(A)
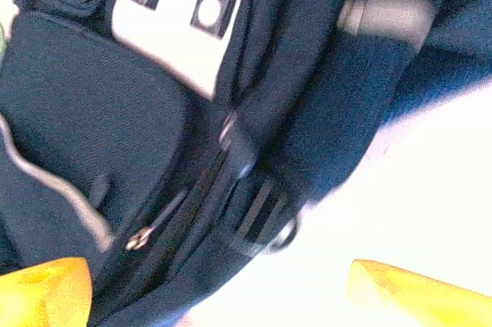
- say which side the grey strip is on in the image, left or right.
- right
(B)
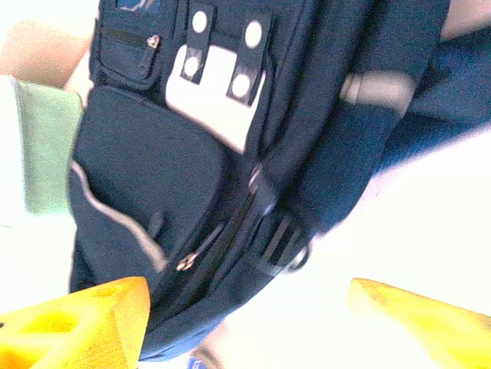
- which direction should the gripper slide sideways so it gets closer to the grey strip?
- right
